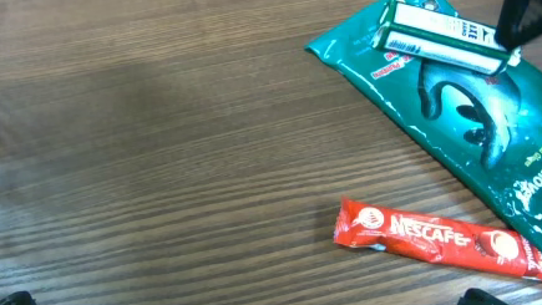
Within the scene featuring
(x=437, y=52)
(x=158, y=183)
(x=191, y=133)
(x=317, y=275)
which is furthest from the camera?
(x=437, y=52)

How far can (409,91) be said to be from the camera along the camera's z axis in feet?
1.020

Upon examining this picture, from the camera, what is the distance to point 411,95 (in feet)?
1.015

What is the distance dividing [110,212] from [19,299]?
0.175m

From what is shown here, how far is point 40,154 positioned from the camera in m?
0.270

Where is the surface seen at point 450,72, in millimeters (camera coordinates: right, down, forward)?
(138, -61, 321)

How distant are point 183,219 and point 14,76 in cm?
18.4

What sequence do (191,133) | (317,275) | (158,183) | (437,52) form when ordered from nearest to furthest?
(317,275)
(158,183)
(191,133)
(437,52)

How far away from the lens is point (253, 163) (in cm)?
27.8

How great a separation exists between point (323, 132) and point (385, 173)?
2.05 inches

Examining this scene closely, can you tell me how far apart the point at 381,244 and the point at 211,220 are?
106 millimetres

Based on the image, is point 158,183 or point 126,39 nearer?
point 158,183

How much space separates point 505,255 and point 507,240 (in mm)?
10

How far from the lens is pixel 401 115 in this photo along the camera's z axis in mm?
299

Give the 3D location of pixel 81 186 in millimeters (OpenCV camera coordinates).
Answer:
(-125, 22, 259)

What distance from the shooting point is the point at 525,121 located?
30.2 cm

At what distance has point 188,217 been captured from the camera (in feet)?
0.832

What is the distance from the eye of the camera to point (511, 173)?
0.277 metres

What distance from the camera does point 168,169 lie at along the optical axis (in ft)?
0.888

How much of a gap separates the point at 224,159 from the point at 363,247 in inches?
4.21

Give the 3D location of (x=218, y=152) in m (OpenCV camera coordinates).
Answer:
(-0.037, 0.000, 0.281)

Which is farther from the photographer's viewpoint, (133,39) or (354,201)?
(133,39)

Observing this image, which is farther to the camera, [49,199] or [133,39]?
[133,39]
